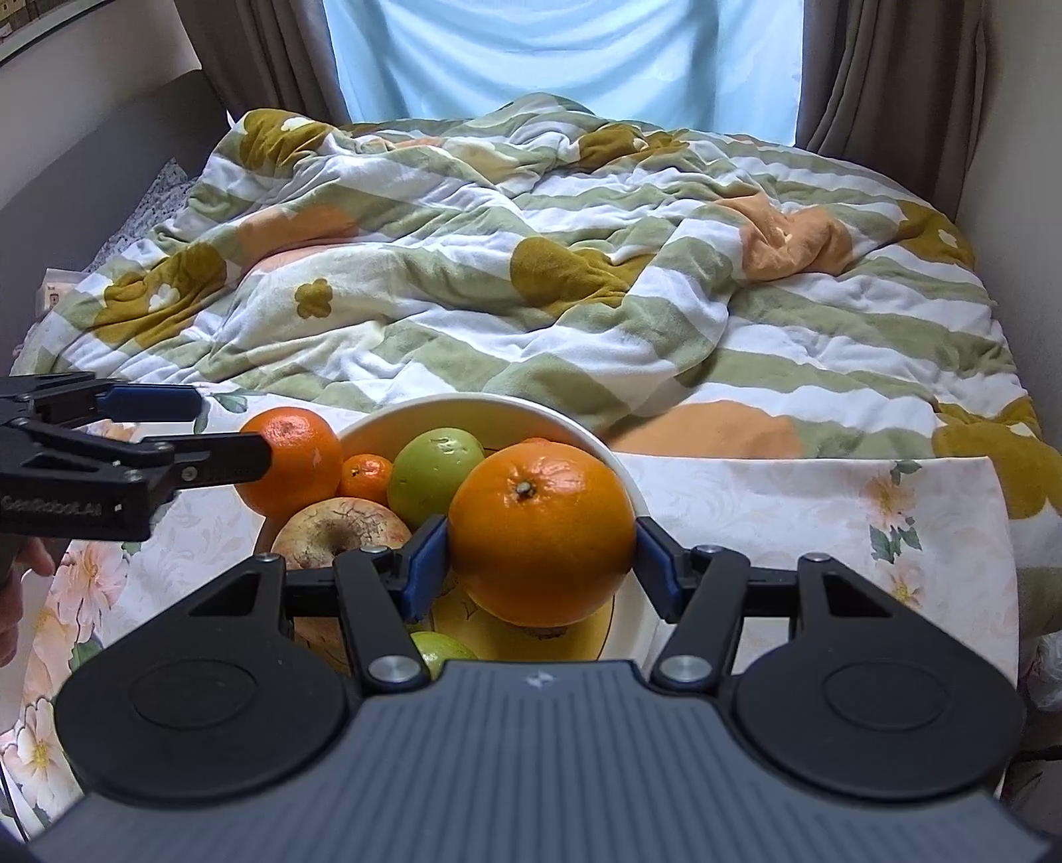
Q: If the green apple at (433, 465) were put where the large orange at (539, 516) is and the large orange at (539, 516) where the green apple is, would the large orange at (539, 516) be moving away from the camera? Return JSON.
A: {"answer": "yes"}
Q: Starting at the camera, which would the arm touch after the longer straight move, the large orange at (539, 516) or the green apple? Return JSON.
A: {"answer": "the green apple"}
